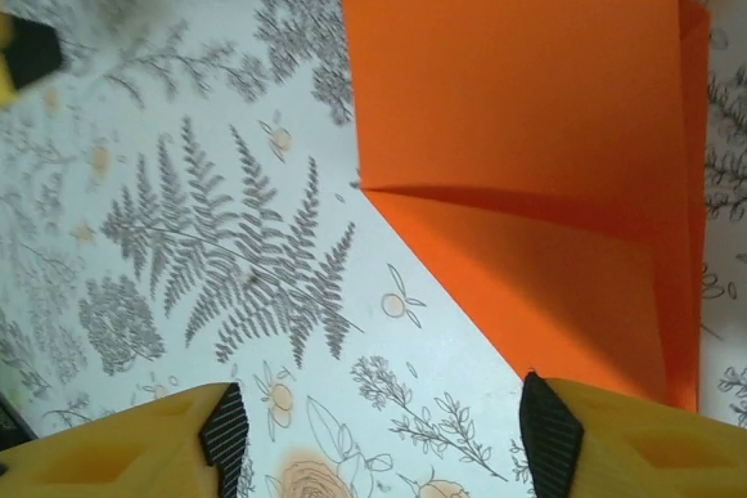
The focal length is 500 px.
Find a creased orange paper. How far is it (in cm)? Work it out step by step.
Pixel: (531, 76)
Edges: (360, 156), (702, 156)
Span in the image = 702 − 360 = 342 px
Actual span ≈ 9.6 cm
Depth = focal length × actual span ÷ span in the image = 500 × 9.6 ÷ 342 = 14.0 cm
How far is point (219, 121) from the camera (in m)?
0.205
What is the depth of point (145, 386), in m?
0.247
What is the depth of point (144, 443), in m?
0.068
